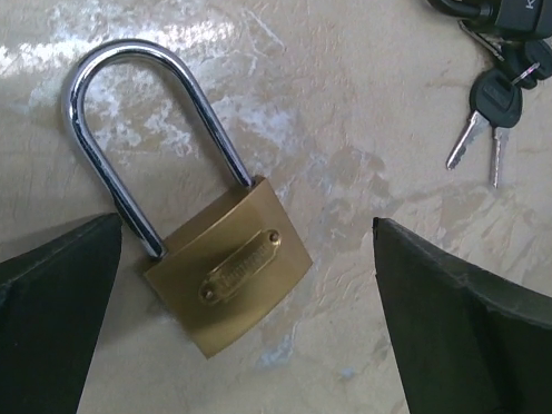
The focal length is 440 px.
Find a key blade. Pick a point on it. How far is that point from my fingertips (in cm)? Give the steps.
Where the fingertips would meet: pixel (244, 230), depth ~ 14.8 cm
Key blade: pixel (477, 124), depth ~ 24.3 cm
Forward = object depth - fingertip depth = 24.3 - 14.8 = 9.5 cm
Right of the fingertips ~ 12.6 cm
Down from the fingertips ~ -4.4 cm
Total distance = sqrt(forward**2 + right**2 + down**2) = sqrt(9.5**2 + 12.6**2 + (-4.4)**2) = 16.4 cm
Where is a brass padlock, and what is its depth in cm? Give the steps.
Position in the image: (223, 270)
Opposite edges: (85, 57), (266, 314)
Size in pixels = sqrt((266 - 85)**2 + (314 - 57)**2) = 314 px
Actual size ~ 11.4 cm
Depth = focal length * actual size / size in pixels = 440 * 11.4 / 314 = 16.0 cm
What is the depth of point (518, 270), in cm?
28.7
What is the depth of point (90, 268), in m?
0.123
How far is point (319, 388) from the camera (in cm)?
20.8
